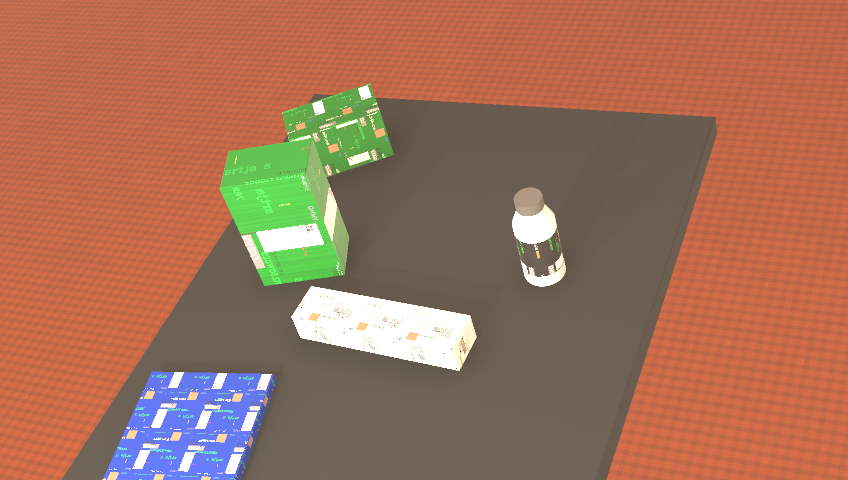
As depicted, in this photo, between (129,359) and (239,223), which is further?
(129,359)

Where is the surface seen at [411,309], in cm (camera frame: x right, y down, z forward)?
(-1.3, 7.3, 128.2)

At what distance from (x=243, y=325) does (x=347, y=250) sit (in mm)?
150

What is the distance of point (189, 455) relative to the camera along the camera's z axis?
1.239 meters

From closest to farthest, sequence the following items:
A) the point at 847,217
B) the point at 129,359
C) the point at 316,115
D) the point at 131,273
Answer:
the point at 316,115
the point at 847,217
the point at 129,359
the point at 131,273

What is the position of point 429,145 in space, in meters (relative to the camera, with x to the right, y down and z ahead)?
(0.007, -0.119, 1.531)

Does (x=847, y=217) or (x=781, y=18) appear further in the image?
(x=781, y=18)

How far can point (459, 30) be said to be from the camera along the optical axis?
9.508ft

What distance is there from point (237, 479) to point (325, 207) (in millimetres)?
319

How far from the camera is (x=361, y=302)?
1.307 meters

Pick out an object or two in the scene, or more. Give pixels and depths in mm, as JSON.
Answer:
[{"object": "bottle", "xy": [537, 239], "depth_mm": 1264}]

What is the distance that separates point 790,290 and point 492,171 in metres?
0.853

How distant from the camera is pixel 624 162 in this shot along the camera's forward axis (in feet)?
4.674

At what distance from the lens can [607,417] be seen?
117.0cm

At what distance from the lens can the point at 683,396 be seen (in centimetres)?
199.0

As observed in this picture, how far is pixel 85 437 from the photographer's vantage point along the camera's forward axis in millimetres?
2231

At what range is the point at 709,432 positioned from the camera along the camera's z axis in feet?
6.327

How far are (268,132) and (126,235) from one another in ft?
1.317
